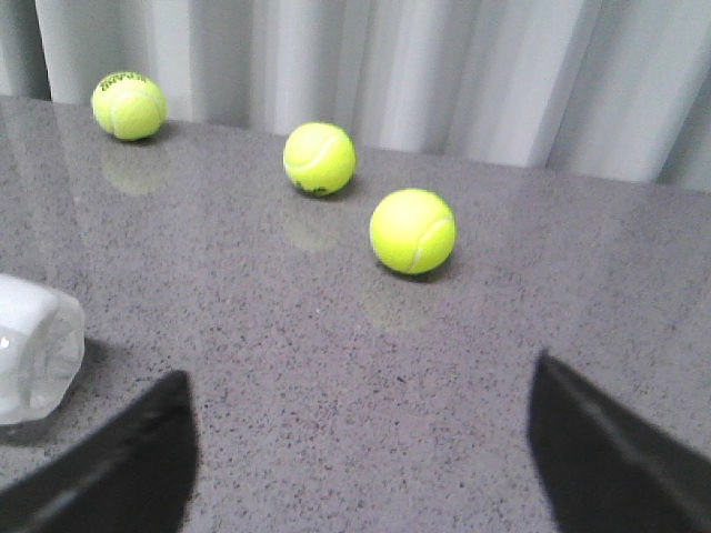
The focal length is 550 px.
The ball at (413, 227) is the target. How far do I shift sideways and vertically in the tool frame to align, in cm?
Shift 4.0 centimetres right and 5.0 centimetres down.
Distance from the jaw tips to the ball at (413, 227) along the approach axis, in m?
Still 0.282 metres.
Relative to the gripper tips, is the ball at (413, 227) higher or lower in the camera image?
The ball at (413, 227) is higher in the camera image.
